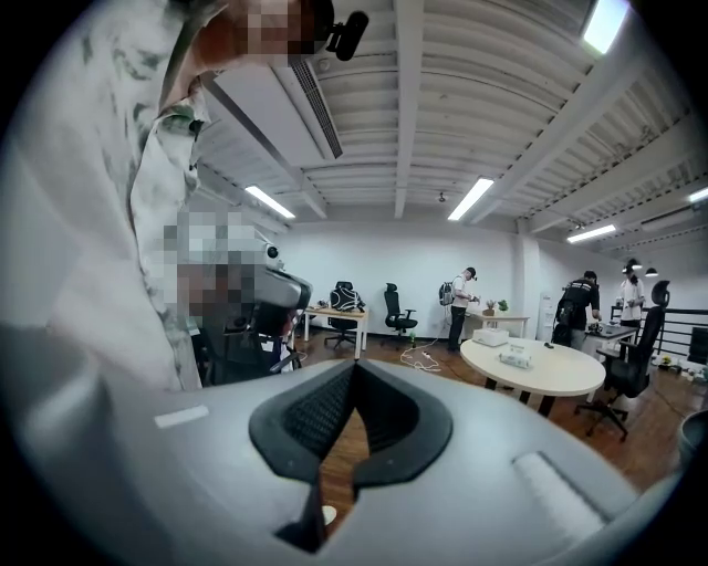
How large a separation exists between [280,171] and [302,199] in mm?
1394

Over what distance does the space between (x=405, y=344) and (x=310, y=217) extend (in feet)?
11.745

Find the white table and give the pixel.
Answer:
(531,369)

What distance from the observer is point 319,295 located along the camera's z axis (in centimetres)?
383.7

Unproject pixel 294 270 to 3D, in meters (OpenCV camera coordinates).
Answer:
(-1.533, -0.202, 3.983)

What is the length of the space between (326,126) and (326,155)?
0.469 meters

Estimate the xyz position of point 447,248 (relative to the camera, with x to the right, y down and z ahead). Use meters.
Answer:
(1.993, -0.665, 3.366)

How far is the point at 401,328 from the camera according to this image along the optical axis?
307.1 centimetres

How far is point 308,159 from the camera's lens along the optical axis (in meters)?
1.807

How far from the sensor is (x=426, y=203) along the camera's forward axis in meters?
3.310

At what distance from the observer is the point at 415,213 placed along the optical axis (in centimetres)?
342.6

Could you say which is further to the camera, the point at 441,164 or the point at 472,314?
the point at 472,314

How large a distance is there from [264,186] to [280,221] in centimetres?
104.2

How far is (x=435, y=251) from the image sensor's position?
11.207 feet

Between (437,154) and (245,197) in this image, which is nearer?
(437,154)

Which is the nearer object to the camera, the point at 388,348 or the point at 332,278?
the point at 388,348

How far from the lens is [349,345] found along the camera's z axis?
9.838 ft

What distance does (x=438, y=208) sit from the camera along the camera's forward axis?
3347 millimetres
